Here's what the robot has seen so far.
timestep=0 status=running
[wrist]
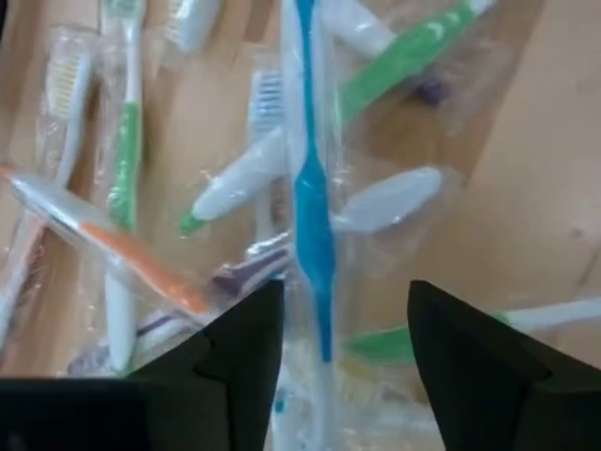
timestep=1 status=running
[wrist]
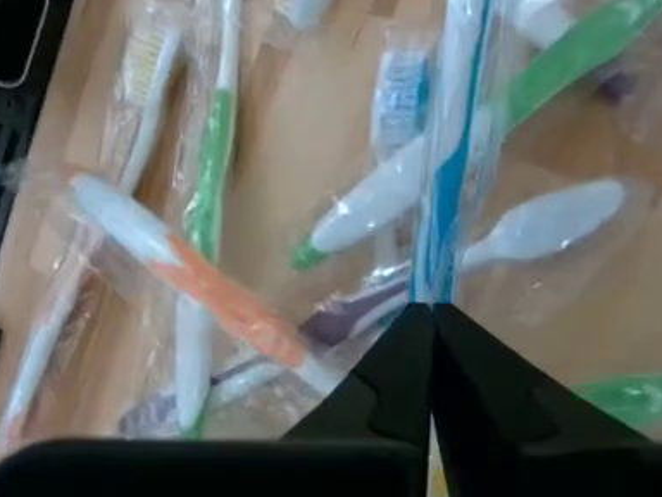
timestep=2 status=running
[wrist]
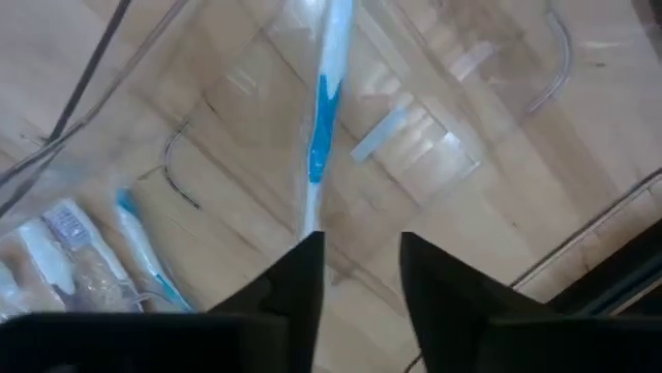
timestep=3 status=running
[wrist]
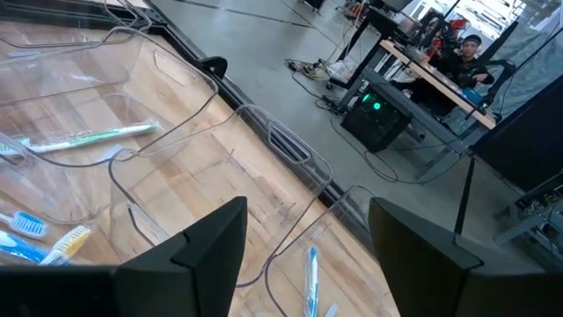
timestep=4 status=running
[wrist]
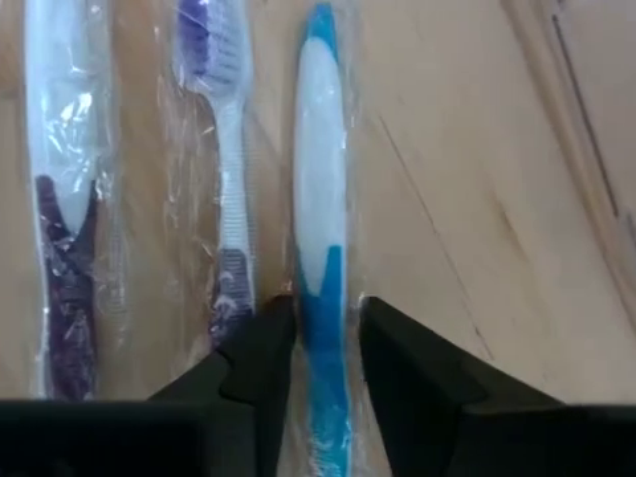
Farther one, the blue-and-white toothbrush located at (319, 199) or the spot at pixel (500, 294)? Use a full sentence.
Comparing the spot at pixel (500, 294) and the blue-and-white toothbrush located at (319, 199), the more distant object is the spot at pixel (500, 294).
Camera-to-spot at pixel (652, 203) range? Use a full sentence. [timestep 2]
From where the picture was taken, the spot at pixel (652, 203) is about 239 millimeters away.
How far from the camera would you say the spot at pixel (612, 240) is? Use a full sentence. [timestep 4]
The camera is separated from the spot at pixel (612, 240) by 131 millimeters.
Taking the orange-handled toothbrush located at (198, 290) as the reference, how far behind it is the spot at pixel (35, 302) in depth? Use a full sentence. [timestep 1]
Along the depth axis, the spot at pixel (35, 302) lies beyond the orange-handled toothbrush located at (198, 290) by 71 millimeters.
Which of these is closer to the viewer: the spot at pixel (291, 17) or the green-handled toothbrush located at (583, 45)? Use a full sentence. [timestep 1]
Of the spot at pixel (291, 17) and the green-handled toothbrush located at (583, 45), the camera is closer to the green-handled toothbrush located at (583, 45).
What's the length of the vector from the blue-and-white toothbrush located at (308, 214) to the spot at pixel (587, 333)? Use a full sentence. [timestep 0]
The segment joining the blue-and-white toothbrush located at (308, 214) and the spot at pixel (587, 333) has a length of 94 millimeters.
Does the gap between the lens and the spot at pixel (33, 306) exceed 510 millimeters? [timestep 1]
No.
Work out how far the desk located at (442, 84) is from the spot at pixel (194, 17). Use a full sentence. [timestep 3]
From the desk located at (442, 84) to the spot at pixel (194, 17) it is 2758 millimeters.
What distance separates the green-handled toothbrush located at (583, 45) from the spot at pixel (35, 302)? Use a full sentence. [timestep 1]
A string stretched from the green-handled toothbrush located at (583, 45) to the spot at pixel (35, 302) would measure 227 millimeters.
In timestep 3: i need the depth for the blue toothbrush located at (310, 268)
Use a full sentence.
Relative to the camera, the blue toothbrush located at (310, 268) sits at a depth of 408 millimeters.
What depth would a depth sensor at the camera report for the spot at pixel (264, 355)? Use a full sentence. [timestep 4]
Measured from the camera, the spot at pixel (264, 355) is 72 millimeters away.
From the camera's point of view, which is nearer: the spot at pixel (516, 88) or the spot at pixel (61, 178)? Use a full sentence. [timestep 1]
Of the spot at pixel (516, 88) and the spot at pixel (61, 178), the one in front from the camera's view is the spot at pixel (516, 88).
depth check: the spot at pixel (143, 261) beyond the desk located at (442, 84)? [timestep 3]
No.
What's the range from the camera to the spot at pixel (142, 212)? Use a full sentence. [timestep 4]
Measured from the camera, the spot at pixel (142, 212) is 90 millimeters away.
